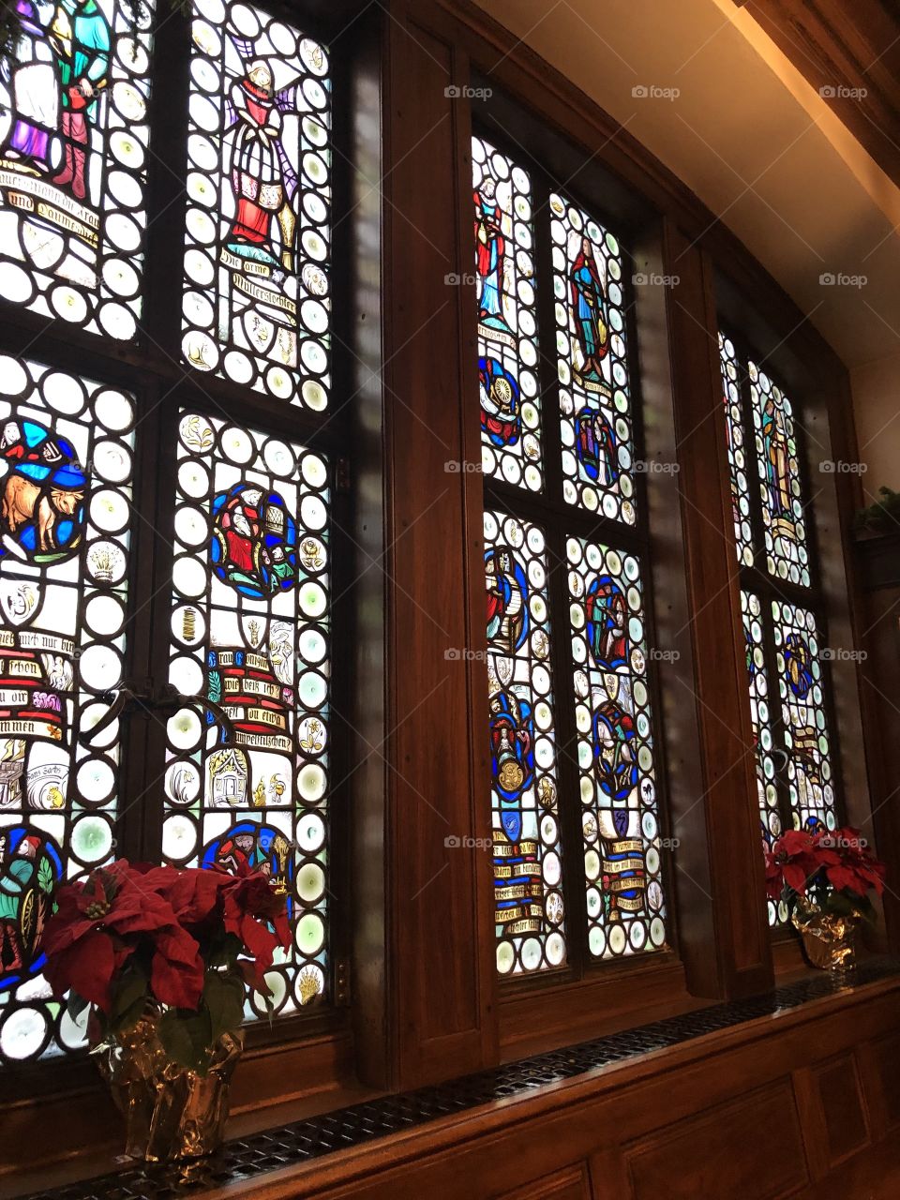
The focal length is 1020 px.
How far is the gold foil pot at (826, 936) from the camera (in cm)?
409.8
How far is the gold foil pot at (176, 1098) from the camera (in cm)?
178.2
